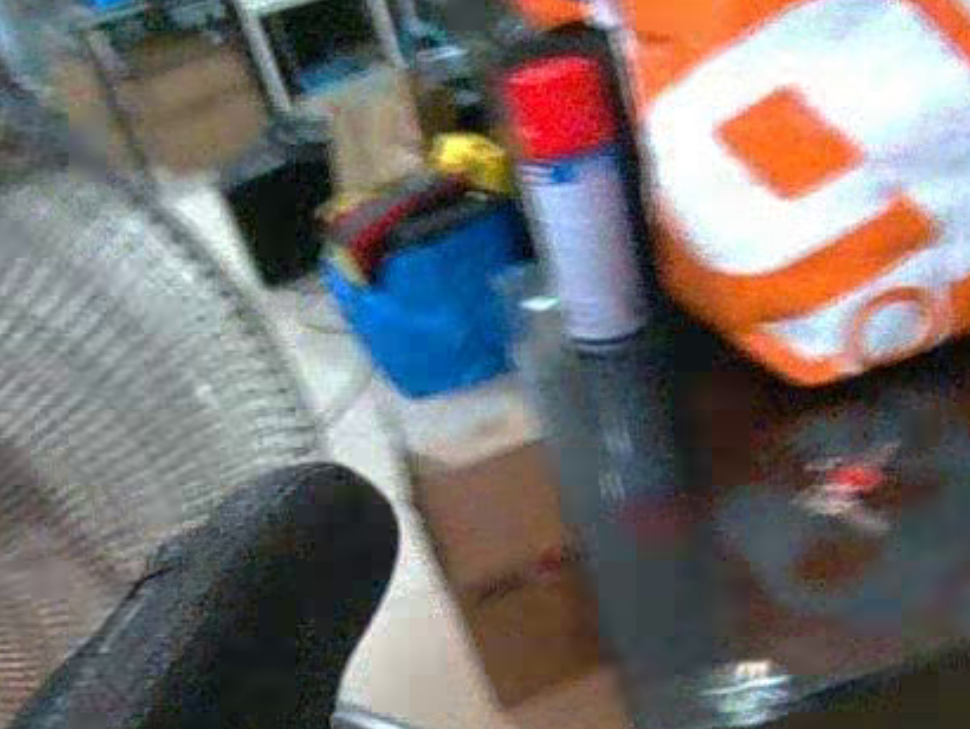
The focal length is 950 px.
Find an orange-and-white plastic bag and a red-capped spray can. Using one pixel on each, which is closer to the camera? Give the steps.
Orange-and-white plastic bag: at (912, 86), depth ≈ 50.8 cm
Red-capped spray can: at (559, 110), depth ≈ 61.0 cm
Depths: 50.8 < 61.0
Closer: orange-and-white plastic bag
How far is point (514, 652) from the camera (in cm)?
115.4
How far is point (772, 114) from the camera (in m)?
0.521
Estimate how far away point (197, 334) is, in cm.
45.2
